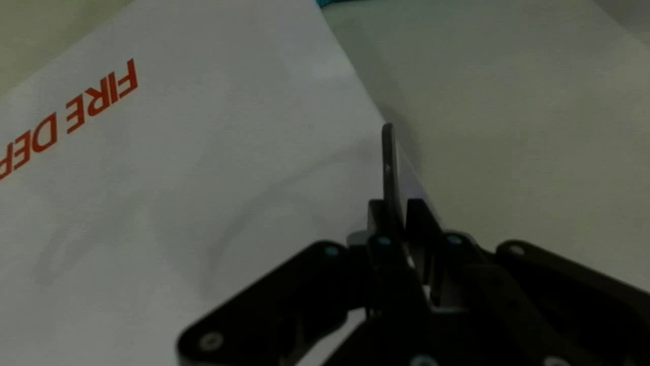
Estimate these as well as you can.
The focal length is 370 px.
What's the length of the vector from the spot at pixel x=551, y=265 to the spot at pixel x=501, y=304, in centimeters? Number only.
3.4
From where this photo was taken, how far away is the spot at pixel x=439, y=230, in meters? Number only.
0.138
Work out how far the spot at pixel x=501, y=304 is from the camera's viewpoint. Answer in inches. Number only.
3.5
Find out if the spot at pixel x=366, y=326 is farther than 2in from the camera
Yes
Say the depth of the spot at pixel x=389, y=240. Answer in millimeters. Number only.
127
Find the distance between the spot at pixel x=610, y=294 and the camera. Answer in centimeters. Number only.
9.8
